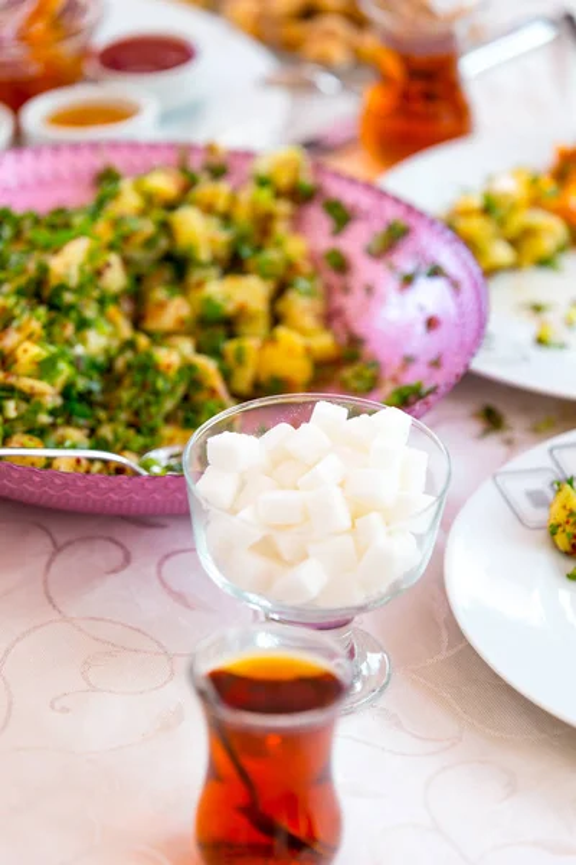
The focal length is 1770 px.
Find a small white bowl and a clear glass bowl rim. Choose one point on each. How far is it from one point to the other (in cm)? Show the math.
Small white bowl: pixel (87, 97), depth ≈ 104.6 cm
Clear glass bowl rim: pixel (306, 400), depth ≈ 68.3 cm
Offset across the image ≈ 22.4 cm
Depth offset = 104.6 − 68.3 = 36.3 cm
Distance = √(offset across the image² + depth offset²) = √(22.4² + 36.3²) = 42.7 cm
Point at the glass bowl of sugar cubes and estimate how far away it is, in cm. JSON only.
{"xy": [318, 512], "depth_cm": 60.0}
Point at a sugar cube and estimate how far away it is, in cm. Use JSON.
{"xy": [300, 583], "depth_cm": 59.6}
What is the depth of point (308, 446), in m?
0.627
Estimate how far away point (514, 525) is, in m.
0.709
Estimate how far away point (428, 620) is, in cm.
69.2
